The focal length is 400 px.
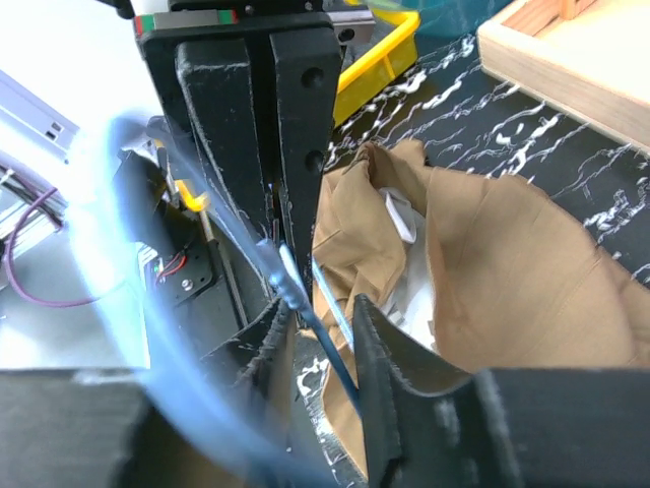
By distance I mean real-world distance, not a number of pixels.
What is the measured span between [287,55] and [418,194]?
263 millimetres

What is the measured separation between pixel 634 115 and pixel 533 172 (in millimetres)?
87

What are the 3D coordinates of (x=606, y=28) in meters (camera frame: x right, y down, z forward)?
(0.297, -0.234, 0.420)

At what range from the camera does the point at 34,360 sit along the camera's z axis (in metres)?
0.565

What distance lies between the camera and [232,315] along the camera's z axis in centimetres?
45.2

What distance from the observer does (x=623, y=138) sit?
0.356 m

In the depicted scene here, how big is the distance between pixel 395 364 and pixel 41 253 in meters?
0.832

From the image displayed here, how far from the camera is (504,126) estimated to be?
16.62 inches

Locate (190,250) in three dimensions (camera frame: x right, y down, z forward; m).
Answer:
(-0.185, 0.003, 0.530)

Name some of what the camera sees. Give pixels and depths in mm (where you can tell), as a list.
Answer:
- hanger wire [325, 341]
- skirt [507, 285]: 294 mm

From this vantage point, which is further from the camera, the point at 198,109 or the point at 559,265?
the point at 559,265

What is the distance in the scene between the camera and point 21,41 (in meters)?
0.577

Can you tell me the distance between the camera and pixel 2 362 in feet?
1.948

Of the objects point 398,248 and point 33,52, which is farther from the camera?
point 33,52

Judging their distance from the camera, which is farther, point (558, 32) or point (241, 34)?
point (558, 32)

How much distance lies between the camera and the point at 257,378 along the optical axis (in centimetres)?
7.1

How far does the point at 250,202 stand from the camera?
155mm

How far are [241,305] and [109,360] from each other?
0.642ft
